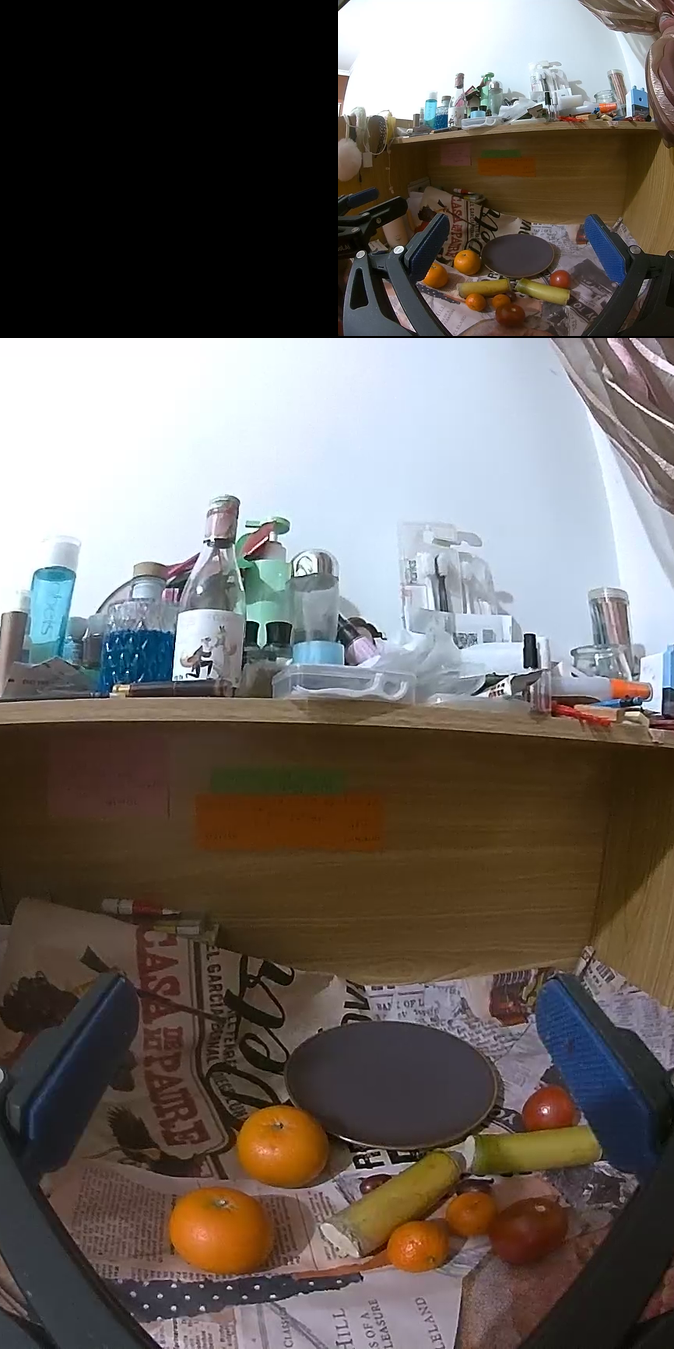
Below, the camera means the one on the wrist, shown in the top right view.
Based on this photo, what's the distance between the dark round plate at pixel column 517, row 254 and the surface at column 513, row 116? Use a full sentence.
Measured point to point, the dark round plate at pixel column 517, row 254 and the surface at column 513, row 116 are 35.9cm apart.
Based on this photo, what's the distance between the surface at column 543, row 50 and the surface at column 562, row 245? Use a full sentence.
Measured point to point, the surface at column 543, row 50 and the surface at column 562, row 245 are 67.9cm apart.
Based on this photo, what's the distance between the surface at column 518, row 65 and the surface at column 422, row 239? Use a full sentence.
Measured point to point, the surface at column 518, row 65 and the surface at column 422, row 239 are 60.0cm apart.
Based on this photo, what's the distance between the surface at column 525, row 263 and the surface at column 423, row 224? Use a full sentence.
Measured point to point, the surface at column 525, row 263 and the surface at column 423, row 224 are 37.2cm apart.
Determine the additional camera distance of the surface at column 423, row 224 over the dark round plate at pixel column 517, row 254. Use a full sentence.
From the camera, the surface at column 423, row 224 is more distant than the dark round plate at pixel column 517, row 254 by 9.1cm.
